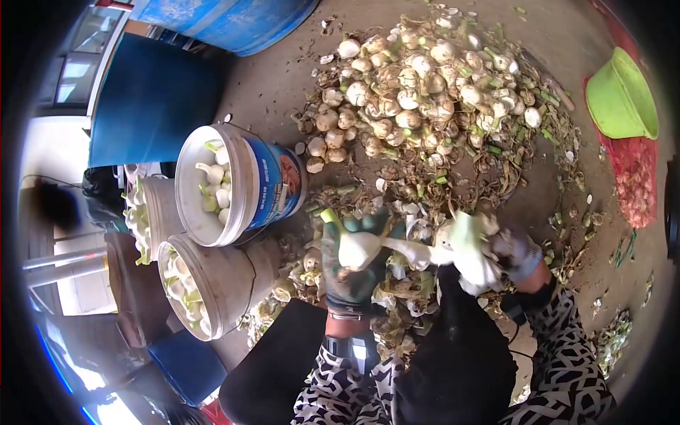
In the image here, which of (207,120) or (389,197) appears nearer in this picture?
(389,197)

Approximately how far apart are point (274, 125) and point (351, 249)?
0.587m

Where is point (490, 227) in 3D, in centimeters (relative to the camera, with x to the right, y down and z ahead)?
(16.4, 2.1, 21.7)

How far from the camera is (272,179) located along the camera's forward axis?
487mm

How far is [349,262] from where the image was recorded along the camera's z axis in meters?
0.271

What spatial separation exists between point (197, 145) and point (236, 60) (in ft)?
1.943

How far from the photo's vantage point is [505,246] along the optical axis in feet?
0.685

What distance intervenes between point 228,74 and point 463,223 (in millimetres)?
1066

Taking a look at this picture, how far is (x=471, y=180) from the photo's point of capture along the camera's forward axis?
1.660ft

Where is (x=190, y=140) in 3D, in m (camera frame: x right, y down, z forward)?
(-0.404, -0.174, 0.423)

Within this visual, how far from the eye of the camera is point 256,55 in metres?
0.685

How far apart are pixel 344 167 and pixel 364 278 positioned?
38.0cm

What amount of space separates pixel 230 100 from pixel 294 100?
1.177ft

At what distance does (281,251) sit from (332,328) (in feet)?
1.446

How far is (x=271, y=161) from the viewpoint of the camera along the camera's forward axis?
0.483 m

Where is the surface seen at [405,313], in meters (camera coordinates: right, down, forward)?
(0.155, 0.295, 0.555)

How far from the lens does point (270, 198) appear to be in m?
0.494

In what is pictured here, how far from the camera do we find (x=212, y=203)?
0.530m

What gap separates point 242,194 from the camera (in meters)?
0.387

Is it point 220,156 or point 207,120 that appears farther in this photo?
point 207,120
